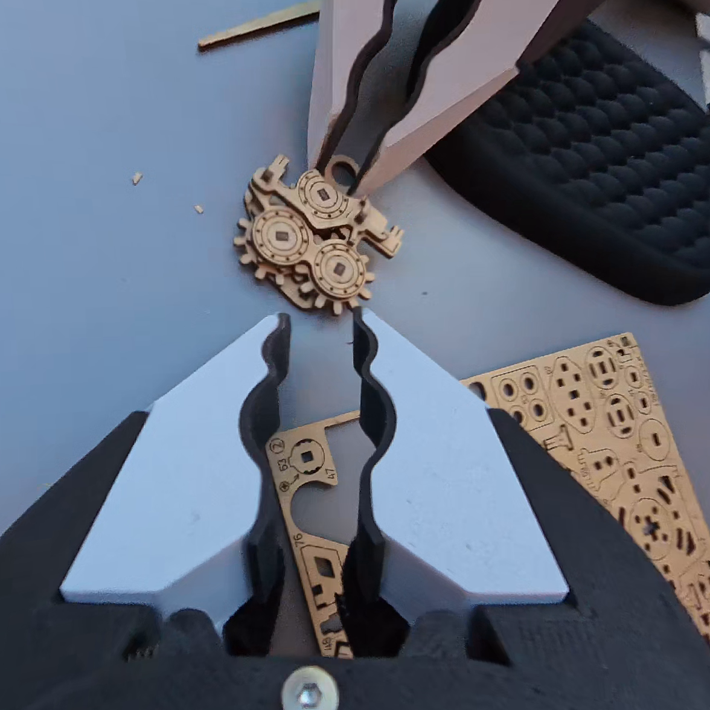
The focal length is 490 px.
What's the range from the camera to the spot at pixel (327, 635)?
approximately 145 mm
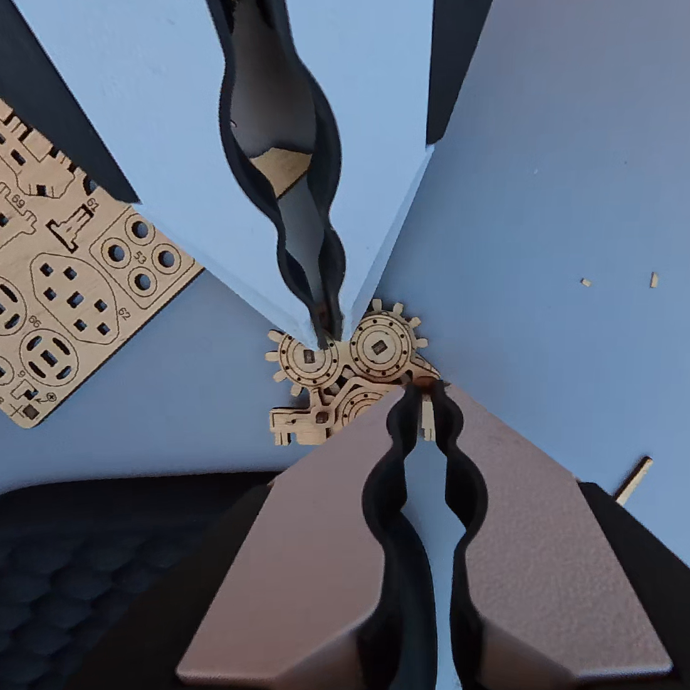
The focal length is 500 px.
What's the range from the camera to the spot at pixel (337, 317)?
approximately 141 mm
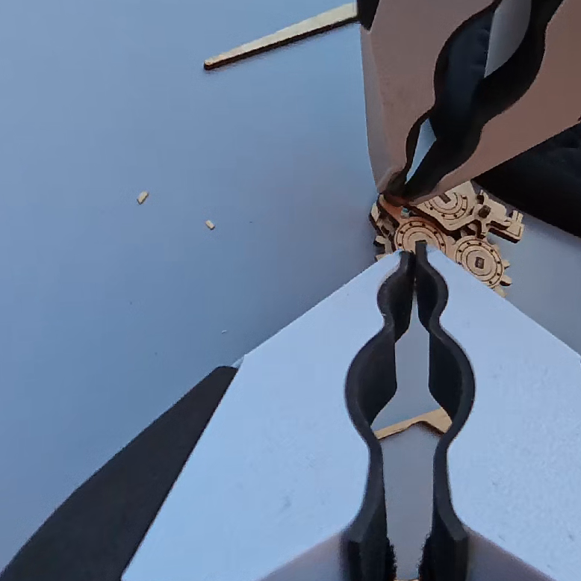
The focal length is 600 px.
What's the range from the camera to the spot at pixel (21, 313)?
approximately 181 mm
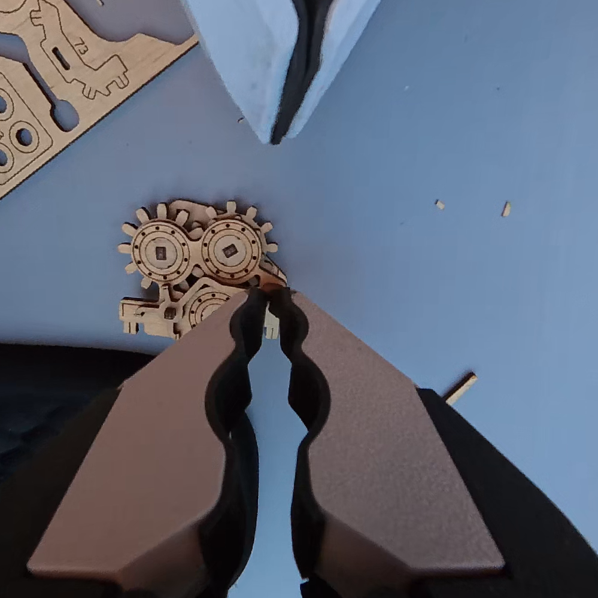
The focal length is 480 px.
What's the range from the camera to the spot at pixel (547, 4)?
approximately 145 mm
